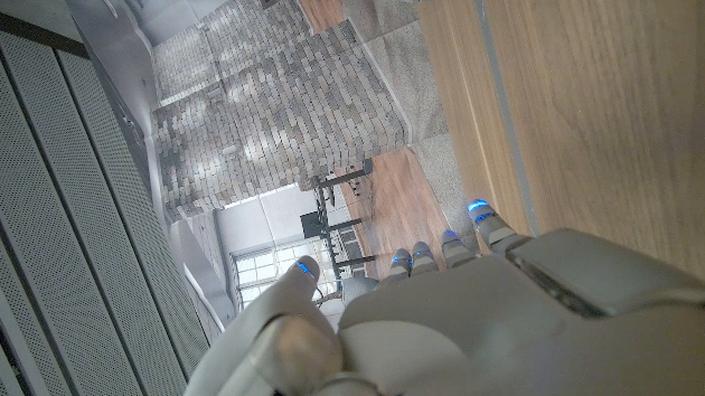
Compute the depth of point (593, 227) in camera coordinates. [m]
0.171 m

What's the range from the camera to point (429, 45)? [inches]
18.9 in

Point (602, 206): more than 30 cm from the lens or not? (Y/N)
N

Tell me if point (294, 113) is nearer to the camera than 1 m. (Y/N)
Y

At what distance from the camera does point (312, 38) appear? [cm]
57.6 cm

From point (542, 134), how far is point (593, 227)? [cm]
7.5 cm

